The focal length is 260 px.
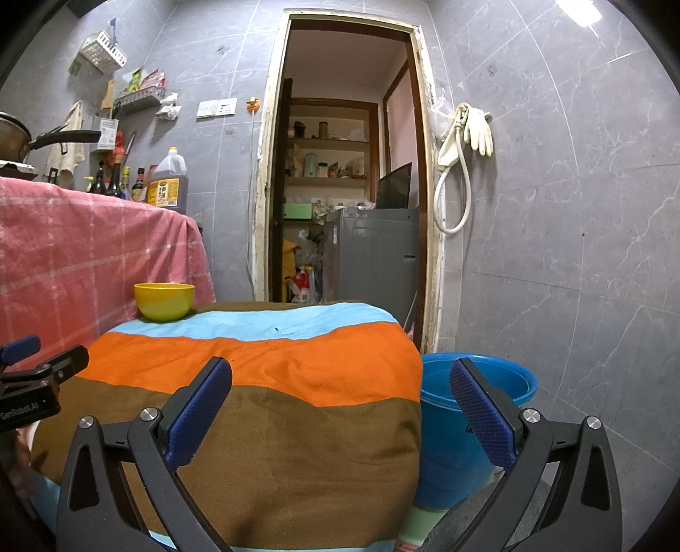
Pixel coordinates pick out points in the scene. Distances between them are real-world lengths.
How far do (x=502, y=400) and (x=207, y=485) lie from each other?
0.169 meters

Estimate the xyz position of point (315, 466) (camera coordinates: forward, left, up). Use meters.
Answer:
(0.157, 0.016, -0.135)

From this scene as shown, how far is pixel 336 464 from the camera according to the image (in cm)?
17.0

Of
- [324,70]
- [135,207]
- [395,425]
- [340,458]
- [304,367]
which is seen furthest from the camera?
[324,70]

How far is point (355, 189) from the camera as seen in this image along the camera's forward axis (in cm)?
223.6

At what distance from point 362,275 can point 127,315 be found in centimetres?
113.3

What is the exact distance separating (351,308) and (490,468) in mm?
414

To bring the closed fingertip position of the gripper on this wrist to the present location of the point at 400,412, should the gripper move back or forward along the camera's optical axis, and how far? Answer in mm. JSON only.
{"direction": "forward", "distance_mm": 107}

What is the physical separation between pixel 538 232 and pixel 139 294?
1.009 metres

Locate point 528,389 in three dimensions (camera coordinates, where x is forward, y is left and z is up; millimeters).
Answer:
(328, -327, -181)

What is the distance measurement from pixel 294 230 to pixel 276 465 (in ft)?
6.339

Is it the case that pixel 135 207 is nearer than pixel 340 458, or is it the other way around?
pixel 340 458

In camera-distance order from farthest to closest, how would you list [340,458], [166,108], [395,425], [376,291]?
[376,291], [166,108], [395,425], [340,458]

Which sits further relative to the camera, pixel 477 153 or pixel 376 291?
pixel 376 291

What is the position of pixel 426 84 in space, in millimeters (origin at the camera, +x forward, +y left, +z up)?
(926, -431, 952)

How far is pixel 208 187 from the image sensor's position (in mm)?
867

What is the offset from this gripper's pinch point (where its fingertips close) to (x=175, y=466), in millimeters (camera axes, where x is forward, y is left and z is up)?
(-76, 51, -20)

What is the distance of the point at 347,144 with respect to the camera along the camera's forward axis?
2.145m

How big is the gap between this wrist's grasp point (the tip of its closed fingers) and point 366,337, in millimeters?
225

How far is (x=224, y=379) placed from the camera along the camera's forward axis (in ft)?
0.336

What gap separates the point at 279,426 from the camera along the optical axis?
184mm

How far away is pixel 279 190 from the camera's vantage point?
180.2 centimetres

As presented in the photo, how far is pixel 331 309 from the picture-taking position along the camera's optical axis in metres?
0.508

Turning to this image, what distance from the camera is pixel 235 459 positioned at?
13.8 cm

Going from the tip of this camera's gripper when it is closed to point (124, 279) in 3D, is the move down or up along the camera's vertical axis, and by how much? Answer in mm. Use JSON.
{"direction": "up", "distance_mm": 44}

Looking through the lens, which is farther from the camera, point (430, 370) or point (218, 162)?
point (218, 162)

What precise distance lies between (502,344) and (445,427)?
605 mm
